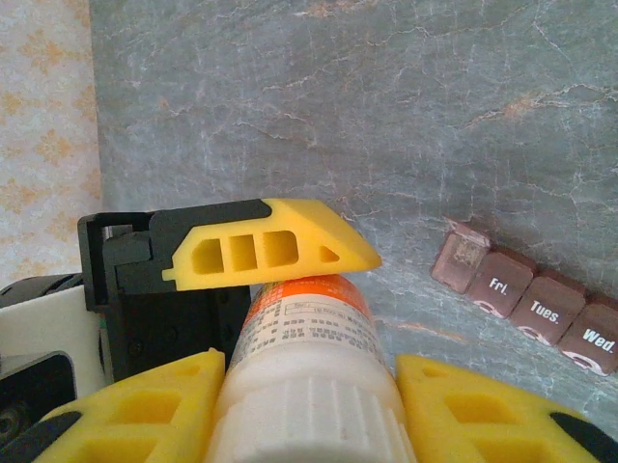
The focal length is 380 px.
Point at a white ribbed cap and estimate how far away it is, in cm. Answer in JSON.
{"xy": [301, 420], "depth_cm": 6.0}
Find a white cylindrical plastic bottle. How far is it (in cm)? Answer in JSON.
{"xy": [310, 395], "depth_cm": 6.5}
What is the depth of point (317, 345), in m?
0.077
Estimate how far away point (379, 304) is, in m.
0.322
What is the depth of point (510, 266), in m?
0.227
